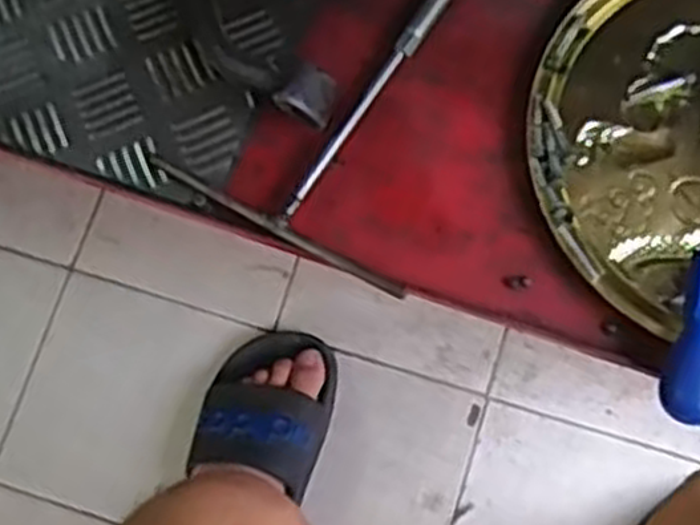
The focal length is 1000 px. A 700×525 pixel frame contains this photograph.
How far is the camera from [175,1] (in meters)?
0.623

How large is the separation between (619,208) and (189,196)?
255mm

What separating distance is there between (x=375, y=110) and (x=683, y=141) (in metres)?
0.184

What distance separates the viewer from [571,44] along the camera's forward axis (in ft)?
1.995

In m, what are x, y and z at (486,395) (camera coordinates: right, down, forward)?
(0.121, 0.117, 0.884)

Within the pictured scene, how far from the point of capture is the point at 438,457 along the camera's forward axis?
0.875 metres

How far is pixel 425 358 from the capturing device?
89.6 cm

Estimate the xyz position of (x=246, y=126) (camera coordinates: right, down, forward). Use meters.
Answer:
(-0.063, -0.083, 0.604)

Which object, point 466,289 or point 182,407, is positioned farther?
point 182,407

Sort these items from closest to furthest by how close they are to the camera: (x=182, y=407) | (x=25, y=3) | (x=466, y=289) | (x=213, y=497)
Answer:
1. (x=213, y=497)
2. (x=466, y=289)
3. (x=25, y=3)
4. (x=182, y=407)

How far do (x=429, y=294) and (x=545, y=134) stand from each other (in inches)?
4.61

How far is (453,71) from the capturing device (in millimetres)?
607

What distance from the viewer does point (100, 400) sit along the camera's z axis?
2.965 feet

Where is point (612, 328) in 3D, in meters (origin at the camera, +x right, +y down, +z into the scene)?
(0.149, 0.037, 0.565)

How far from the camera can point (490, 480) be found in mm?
868

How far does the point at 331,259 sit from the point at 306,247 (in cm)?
1.6

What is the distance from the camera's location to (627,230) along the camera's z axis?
574mm

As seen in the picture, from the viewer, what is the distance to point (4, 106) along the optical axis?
0.622 meters

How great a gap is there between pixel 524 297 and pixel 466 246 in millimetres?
45

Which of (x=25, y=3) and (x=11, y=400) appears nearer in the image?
(x=25, y=3)

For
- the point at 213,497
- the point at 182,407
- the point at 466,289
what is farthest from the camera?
the point at 182,407

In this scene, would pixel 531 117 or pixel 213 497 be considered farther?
pixel 531 117

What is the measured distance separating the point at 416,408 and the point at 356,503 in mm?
96
